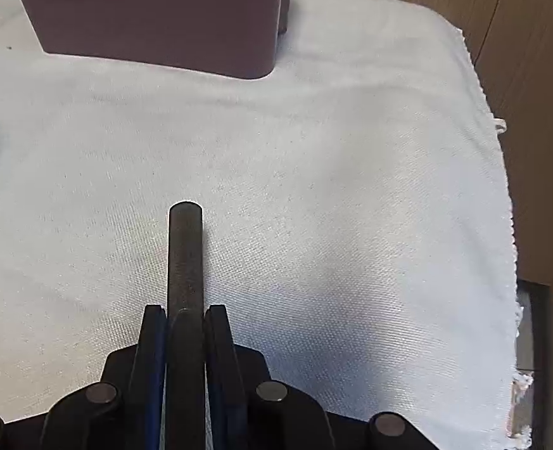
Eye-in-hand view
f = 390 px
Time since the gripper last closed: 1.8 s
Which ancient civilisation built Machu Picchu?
The Inca
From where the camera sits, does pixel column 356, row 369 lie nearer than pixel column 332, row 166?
yes
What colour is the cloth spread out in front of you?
White
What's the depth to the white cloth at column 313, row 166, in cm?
~19.0 cm
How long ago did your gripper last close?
My gripper last closed 1.8 seconds ago.
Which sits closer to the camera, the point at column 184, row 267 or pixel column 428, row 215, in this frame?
the point at column 184, row 267
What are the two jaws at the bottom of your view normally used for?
Gripping and holding things
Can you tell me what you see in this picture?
My gripper has a dark, rounded-tip rod between its jaws above a pale cloth with a frayed edge, and part of a purplish-brown object is at the top.
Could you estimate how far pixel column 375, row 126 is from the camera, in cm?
~20.6 cm
